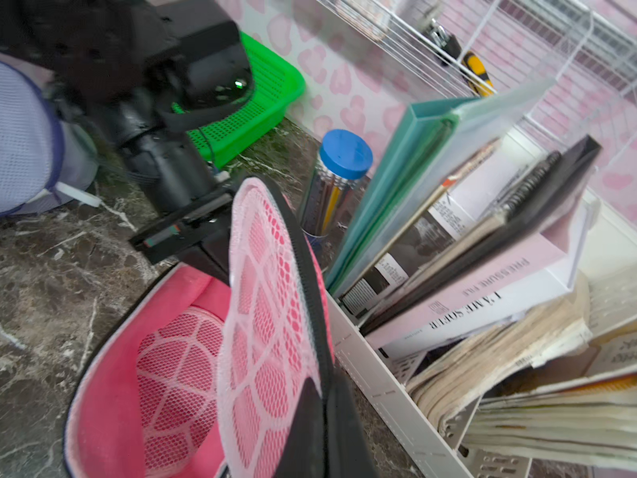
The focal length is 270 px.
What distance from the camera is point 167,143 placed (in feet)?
0.666

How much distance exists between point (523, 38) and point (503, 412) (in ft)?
1.585

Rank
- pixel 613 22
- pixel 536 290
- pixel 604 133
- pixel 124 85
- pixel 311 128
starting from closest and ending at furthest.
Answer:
pixel 124 85
pixel 536 290
pixel 613 22
pixel 604 133
pixel 311 128

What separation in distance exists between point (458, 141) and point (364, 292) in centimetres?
24.3

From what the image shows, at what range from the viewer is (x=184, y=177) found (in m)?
0.209

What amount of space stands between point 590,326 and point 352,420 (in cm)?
38.2

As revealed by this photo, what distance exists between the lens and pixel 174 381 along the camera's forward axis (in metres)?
0.275

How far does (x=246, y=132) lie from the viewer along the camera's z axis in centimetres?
44.8

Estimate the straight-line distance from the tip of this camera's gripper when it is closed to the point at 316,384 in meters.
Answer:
0.019

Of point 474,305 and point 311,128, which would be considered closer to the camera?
point 474,305

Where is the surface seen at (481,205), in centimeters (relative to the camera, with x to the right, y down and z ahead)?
(15.9, -3.1, 26.2)

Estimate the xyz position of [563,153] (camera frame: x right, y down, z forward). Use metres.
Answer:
(0.275, -0.090, 0.299)

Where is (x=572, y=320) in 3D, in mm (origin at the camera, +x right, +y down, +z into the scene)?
(249, 75, 261)

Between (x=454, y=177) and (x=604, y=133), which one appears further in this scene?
(x=604, y=133)

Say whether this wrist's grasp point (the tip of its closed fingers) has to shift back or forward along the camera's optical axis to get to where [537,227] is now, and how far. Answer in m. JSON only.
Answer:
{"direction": "forward", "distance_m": 0.067}

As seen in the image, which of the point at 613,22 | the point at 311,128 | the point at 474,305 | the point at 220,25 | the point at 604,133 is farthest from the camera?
the point at 311,128

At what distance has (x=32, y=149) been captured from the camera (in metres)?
0.309

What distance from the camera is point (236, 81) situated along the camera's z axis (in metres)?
0.227

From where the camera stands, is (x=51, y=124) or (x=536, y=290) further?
(x=51, y=124)

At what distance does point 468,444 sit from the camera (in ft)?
1.231

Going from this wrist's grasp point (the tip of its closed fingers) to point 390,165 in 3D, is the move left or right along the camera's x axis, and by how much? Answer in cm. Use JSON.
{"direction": "right", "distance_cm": 5.5}

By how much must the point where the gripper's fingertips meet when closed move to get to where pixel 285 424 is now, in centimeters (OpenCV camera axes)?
(-1.5, 2.1, 1.6)

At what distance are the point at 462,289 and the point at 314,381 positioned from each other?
17.0cm

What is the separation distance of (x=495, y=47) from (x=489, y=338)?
1.354 feet

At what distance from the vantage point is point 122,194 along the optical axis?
42.4 centimetres

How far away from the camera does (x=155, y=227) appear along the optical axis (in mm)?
209

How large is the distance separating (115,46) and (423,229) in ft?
0.904
